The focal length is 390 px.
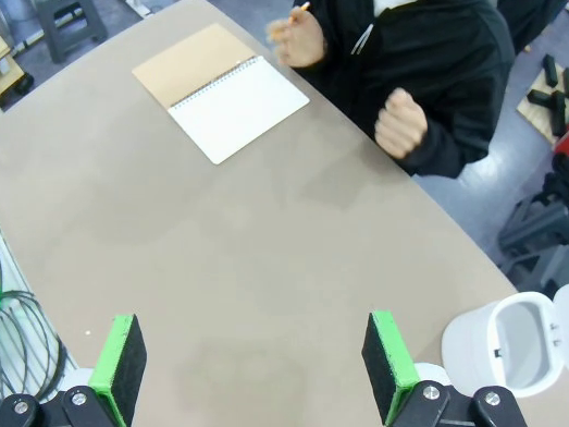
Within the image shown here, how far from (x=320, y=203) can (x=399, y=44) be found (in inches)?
11.57

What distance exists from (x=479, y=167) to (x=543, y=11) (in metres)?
0.82

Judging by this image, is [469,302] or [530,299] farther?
[469,302]

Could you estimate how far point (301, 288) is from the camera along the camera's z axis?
0.56 metres

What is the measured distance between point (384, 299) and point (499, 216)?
1.39 m

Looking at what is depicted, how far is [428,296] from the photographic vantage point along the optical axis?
1.869 feet

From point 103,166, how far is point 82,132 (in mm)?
93

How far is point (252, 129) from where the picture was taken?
660 millimetres

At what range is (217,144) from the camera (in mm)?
643

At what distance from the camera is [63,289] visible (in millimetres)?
532

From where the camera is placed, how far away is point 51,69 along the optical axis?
1793 millimetres

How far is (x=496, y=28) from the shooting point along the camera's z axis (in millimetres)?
506

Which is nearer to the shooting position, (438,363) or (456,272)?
(438,363)

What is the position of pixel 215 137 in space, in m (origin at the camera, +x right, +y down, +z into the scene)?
(-0.114, -0.127, 0.648)

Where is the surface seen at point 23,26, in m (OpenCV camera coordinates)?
(-1.611, -1.172, 1.876)

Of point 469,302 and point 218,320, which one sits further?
point 469,302

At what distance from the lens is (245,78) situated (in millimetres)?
701

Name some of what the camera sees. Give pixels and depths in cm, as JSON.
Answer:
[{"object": "table", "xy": [268, 232], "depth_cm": 59.2}]
